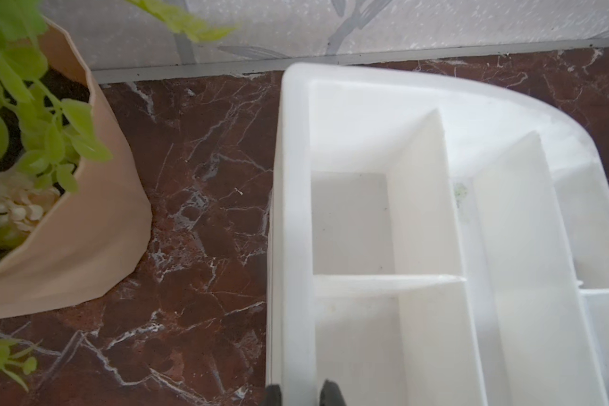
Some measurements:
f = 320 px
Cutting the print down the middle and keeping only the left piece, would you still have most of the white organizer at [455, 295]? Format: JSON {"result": "no"}
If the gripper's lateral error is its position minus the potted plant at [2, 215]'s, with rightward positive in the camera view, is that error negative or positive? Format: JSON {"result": "positive"}
